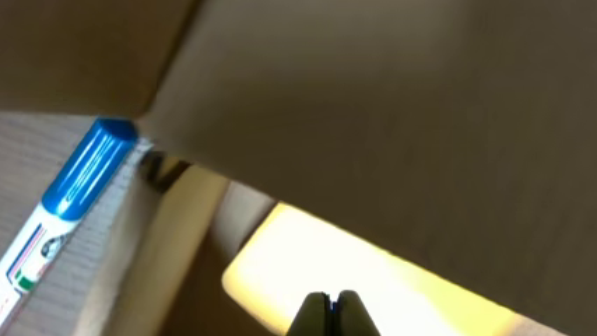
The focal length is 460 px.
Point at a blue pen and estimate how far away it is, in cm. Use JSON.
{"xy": [106, 143], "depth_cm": 14.7}
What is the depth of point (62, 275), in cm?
18.1
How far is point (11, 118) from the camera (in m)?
0.159
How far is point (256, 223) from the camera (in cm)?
16.3
